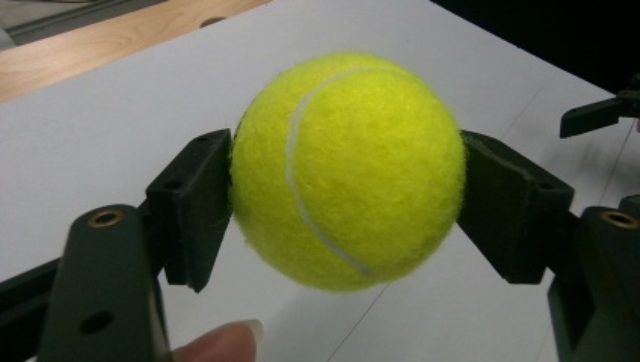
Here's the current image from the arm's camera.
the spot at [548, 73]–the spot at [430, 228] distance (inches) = 16.1
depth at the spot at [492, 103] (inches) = 13.3
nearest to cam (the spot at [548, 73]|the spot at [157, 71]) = spot at [157, 71]
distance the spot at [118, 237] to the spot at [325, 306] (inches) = 5.9
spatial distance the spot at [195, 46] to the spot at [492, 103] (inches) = 12.1
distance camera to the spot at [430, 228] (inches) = 3.4
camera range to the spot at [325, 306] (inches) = 7.7
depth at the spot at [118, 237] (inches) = 2.7
